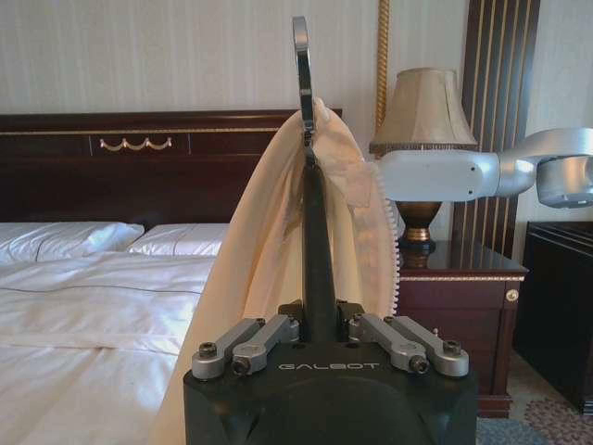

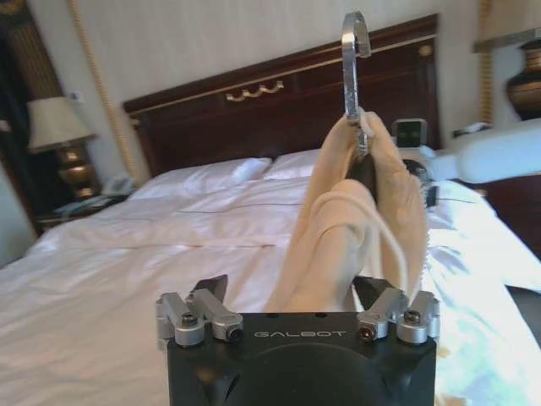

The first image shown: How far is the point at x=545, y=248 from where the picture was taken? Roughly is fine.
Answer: 5 feet.
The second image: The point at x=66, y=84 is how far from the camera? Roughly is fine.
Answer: The camera is 8 feet from the point at x=66, y=84.
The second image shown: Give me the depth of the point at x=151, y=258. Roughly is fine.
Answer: The depth is 4 feet.
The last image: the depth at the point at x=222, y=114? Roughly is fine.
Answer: It's about 7 feet away.
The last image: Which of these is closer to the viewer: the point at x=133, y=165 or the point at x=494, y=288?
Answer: The point at x=494, y=288 is nearer the lens.
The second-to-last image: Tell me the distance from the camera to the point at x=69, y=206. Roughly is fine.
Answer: About 6 feet.
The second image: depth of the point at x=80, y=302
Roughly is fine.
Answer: Its depth is about 3 feet.
